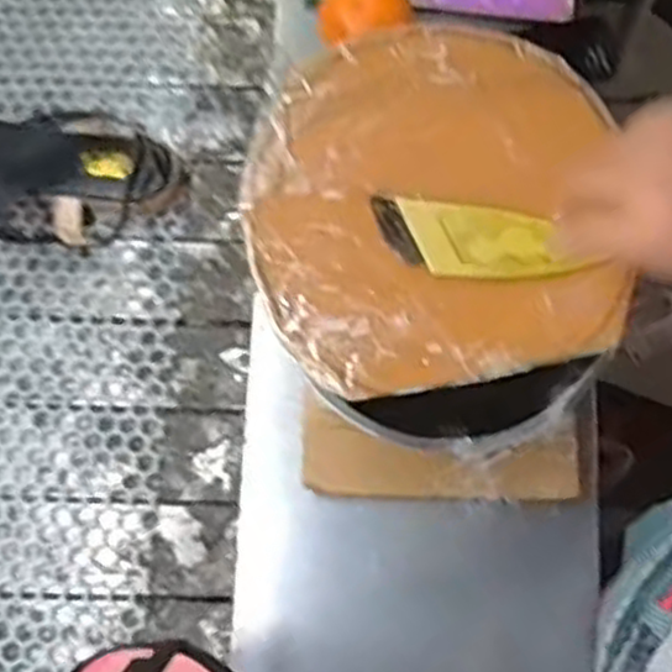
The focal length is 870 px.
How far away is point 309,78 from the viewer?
0.56 m

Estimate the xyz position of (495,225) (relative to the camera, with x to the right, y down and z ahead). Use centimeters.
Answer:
(10.0, -6.8, 53.9)

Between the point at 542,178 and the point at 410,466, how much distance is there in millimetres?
205

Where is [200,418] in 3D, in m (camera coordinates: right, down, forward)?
(-0.094, 0.059, 0.629)

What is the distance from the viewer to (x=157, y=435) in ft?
2.05

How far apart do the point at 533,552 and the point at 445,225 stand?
0.757 feet

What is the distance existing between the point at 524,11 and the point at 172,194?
30.7cm

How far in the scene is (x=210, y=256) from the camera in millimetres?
670

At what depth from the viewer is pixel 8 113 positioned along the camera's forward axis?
717mm

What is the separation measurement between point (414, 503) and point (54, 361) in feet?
0.91

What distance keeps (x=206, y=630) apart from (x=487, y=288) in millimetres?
292

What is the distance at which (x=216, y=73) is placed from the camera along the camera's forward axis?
2.340 ft

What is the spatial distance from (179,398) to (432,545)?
208 mm

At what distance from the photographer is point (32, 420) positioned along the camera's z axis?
0.64m

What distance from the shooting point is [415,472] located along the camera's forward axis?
57.5cm

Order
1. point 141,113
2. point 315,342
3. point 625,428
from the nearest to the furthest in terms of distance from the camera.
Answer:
point 315,342, point 141,113, point 625,428

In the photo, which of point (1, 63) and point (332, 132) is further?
point (1, 63)

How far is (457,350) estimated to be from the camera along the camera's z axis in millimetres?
530

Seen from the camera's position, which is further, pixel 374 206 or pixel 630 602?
pixel 374 206

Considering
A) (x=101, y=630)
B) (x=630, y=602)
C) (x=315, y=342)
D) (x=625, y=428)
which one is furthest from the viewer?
(x=625, y=428)

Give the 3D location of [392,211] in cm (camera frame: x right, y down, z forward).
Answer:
(3.6, -7.6, 54.4)

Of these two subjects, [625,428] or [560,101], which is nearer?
[560,101]

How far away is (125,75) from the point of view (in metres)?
0.72
